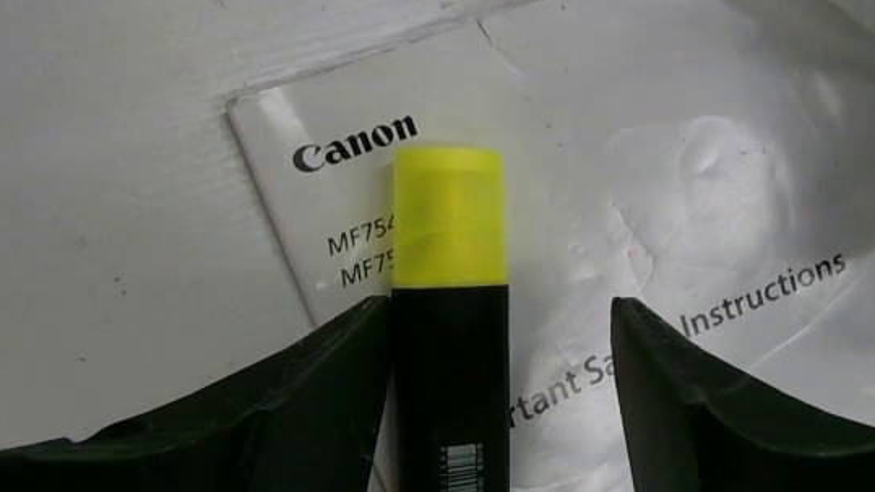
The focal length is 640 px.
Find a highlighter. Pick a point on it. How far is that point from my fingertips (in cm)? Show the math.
Where the fingertips would meet: pixel (495, 310), depth: about 14.9 cm
Highlighter: pixel (448, 380), depth: about 14.3 cm
Forward = object depth - fingertip depth = 14.3 - 14.9 = -0.6 cm
Right of the fingertips: about -1.0 cm
Down from the fingertips: about 1.5 cm
Distance = sqrt(forward^2 + right^2 + down^2) = sqrt((-0.6)^2 + (-1.0)^2 + 1.5^2) = 1.9 cm
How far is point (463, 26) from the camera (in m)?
0.172
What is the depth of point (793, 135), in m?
0.184
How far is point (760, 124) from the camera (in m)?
0.183
